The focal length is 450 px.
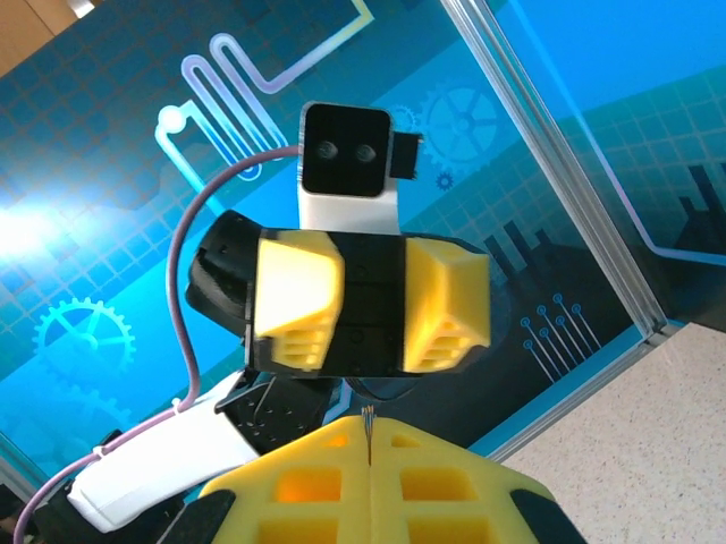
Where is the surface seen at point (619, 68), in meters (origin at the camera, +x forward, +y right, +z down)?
(0.535, 0.311, -0.254)

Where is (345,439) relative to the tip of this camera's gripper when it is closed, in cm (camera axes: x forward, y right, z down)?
(-1.1, -0.5, -0.5)

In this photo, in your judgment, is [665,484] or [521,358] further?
[521,358]

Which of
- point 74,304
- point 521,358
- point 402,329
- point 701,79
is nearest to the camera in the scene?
point 402,329

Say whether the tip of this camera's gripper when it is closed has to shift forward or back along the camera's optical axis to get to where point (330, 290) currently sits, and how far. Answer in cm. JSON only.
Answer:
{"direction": "forward", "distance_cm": 3.7}

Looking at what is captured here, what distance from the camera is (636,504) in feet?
1.777

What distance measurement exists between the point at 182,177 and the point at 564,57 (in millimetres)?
583

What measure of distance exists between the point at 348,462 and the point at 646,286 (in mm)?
867

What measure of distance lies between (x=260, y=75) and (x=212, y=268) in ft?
1.671

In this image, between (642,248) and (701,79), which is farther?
(642,248)

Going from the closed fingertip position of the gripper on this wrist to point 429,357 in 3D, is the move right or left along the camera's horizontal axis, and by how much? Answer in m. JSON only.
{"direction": "right", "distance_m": 0.023}

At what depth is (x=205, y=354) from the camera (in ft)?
2.410

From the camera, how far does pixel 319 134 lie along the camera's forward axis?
0.677 feet

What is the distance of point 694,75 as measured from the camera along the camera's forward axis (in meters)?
0.459

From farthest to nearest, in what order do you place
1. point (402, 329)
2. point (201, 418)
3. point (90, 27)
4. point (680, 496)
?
point (90, 27) > point (680, 496) > point (201, 418) > point (402, 329)

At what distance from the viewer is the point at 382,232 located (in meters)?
0.224

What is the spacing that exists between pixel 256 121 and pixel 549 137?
47.2cm

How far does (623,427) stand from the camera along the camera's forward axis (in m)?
0.645

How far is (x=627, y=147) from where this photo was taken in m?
0.609

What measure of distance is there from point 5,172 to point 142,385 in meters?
0.384

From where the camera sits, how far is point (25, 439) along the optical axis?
2.393 feet

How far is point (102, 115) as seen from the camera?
0.656 meters

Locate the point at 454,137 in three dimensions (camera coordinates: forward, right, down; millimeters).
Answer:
(730, 148, -229)

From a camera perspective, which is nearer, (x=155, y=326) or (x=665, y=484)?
(x=665, y=484)

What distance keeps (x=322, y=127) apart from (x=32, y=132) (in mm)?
662

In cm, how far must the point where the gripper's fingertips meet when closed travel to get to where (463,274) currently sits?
6.8

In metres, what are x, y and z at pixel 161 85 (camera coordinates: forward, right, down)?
(0.659, -0.304, -0.286)
